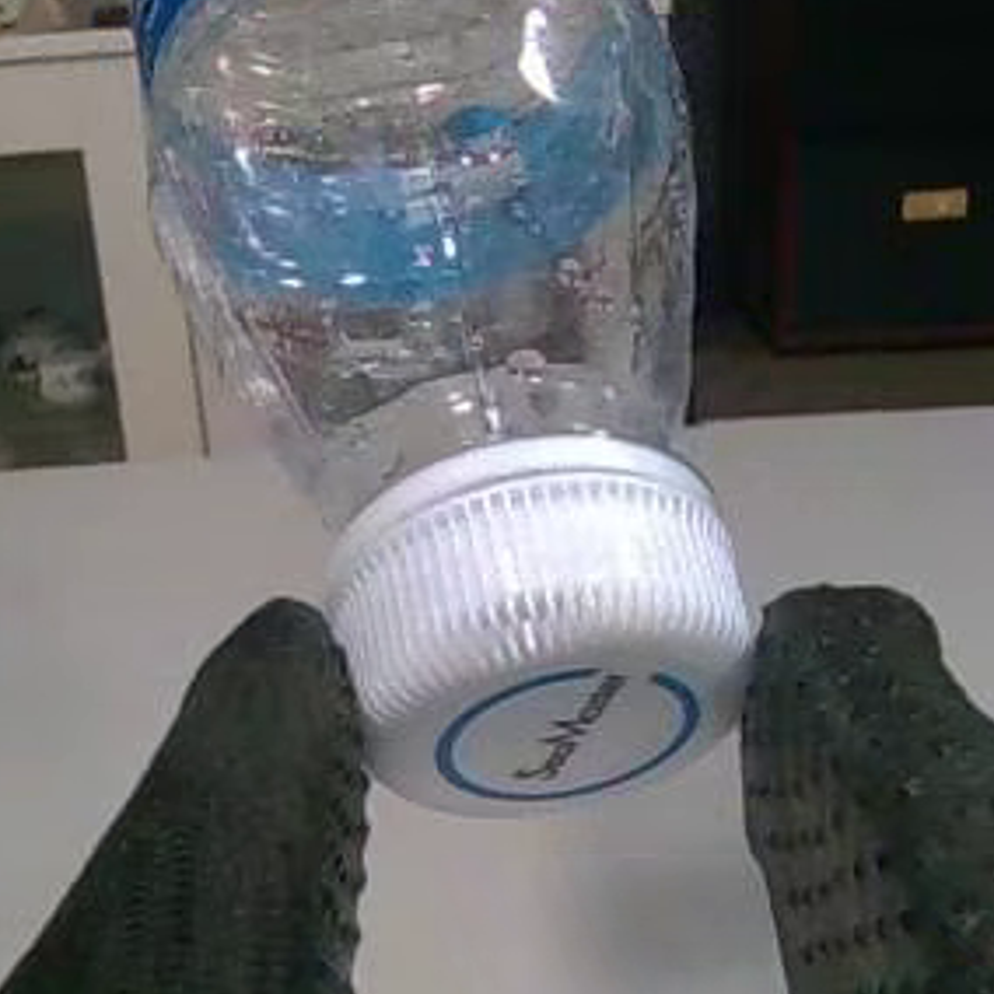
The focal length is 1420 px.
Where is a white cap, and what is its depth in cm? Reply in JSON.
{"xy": [540, 610], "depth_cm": 9.2}
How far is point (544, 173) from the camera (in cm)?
11.8
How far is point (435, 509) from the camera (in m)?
0.099
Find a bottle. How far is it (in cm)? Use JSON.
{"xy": [421, 138], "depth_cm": 11.8}
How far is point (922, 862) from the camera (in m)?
0.069
